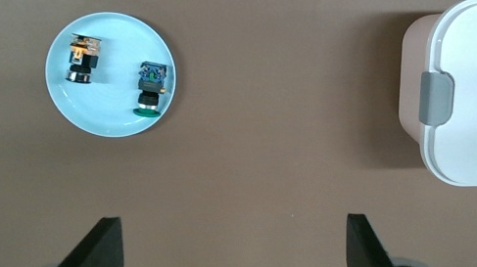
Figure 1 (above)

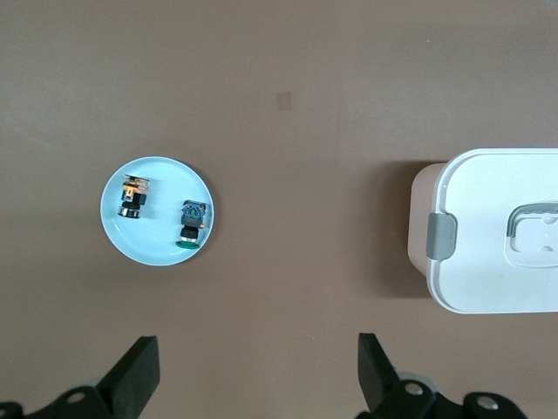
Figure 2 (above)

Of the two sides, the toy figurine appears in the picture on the left.
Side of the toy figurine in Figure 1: left.
